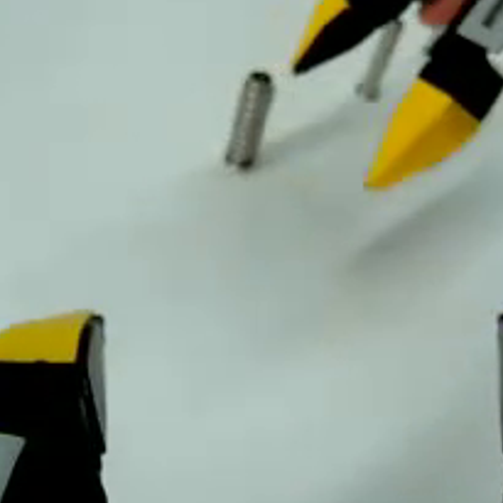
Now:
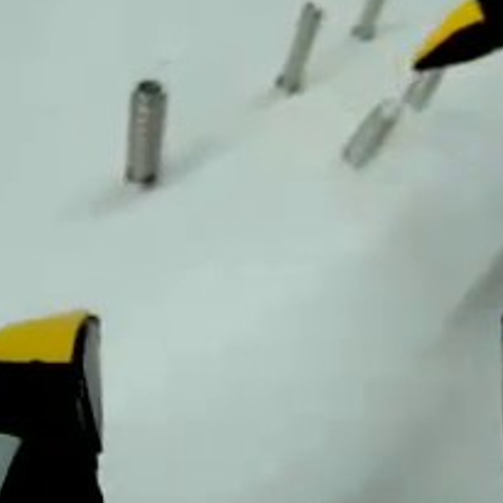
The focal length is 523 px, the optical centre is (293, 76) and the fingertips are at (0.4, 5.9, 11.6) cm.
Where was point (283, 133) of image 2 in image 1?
[360, 134]
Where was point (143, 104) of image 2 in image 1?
[254, 91]
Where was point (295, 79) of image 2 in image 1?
[373, 87]
